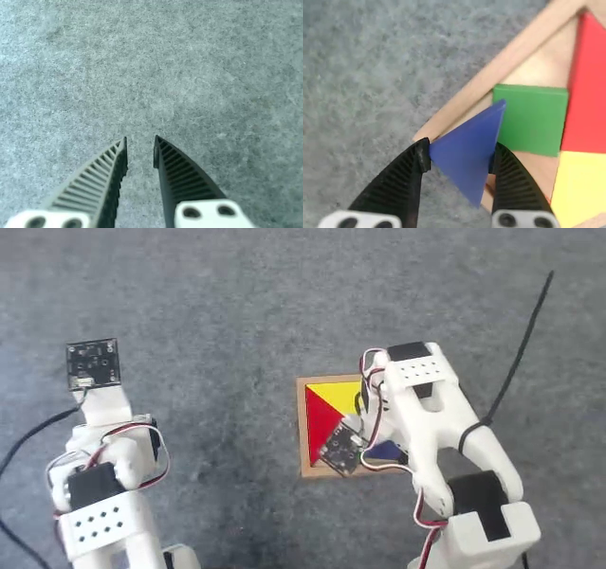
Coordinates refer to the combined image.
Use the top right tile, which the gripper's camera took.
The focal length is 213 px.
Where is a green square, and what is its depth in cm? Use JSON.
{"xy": [534, 119], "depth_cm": 11.9}
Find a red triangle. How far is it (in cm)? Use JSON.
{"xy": [590, 80], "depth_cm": 10.8}
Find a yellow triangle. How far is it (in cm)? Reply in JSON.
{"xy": [580, 187], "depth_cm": 13.4}
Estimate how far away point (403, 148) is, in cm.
14.9
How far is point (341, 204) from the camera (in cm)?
17.7
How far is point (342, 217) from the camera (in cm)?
7.2
